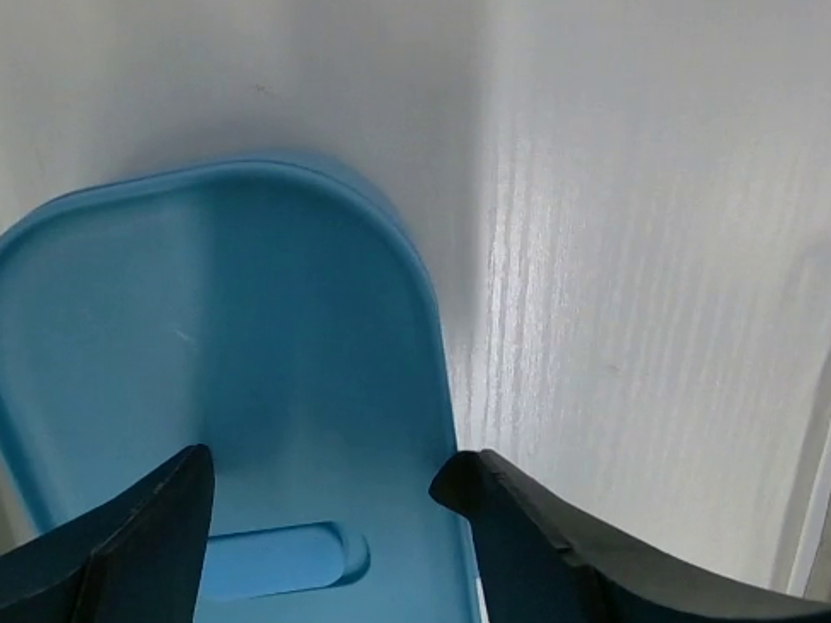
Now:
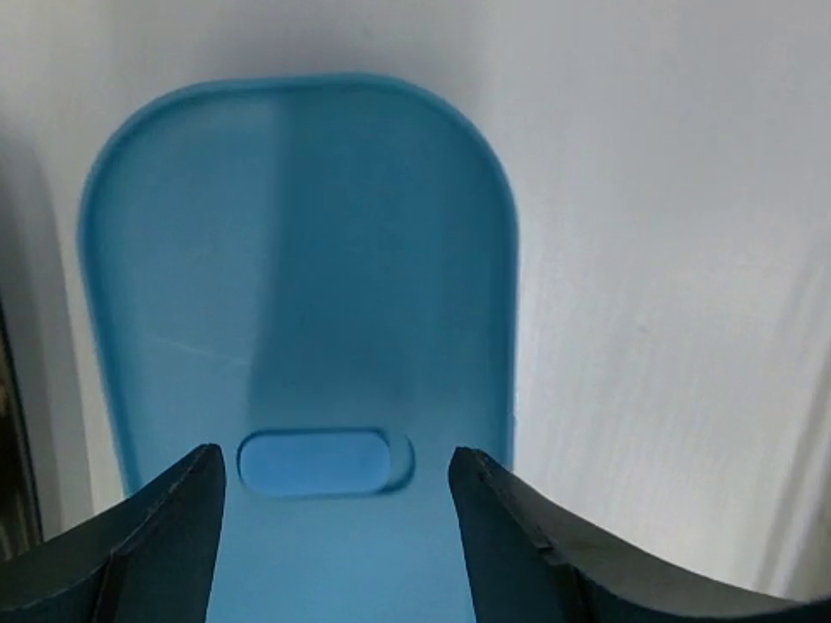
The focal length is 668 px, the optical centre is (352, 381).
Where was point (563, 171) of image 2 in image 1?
[505, 211]
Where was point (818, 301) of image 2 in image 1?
[807, 318]
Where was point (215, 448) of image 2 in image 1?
on the gripper
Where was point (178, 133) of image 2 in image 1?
[45, 260]
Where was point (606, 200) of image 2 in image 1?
[556, 236]
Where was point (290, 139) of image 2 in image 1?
[168, 253]
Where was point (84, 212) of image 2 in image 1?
out of view
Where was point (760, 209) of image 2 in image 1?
[732, 227]
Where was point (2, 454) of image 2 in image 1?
out of view
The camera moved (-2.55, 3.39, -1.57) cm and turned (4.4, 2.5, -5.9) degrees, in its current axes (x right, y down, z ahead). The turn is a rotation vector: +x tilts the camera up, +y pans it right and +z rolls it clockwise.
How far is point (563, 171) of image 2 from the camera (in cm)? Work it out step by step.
In image 1: (505, 211)
Lens distortion: small
Corrected for the turn = (505, 211) rotated by (-4.4, -2.5, 5.9) degrees = (486, 281)
Parallax in y = 281 - 171 = 110 px
Pixels from centre = 281 - 381 = -100 px
Depth = (focal length * move down - pixels from centre * move ahead) / parallax = (668 * 3.39 - (-100) * (-1.57)) / 110 = (2264.52 - 157) / 110 = 2107.52 / 110 = 19.2 cm
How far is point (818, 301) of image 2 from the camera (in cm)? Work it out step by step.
In image 1: (807, 318)
Lens distortion: small
Corrected for the turn = (807, 318) rotated by (-4.4, -2.5, 5.9) degrees = (766, 415)
Parallax in y = 415 - 301 = 114 px
Pixels from centre = 415 - 381 = 34 px
Depth = (focal length * move down - pixels from centre * move ahead) / parallax = (668 * 3.39 - 34 * (-1.57)) / 114 = (2264.52 - (-53.38)) / 114 = 2317.9 / 114 = 20.3 cm
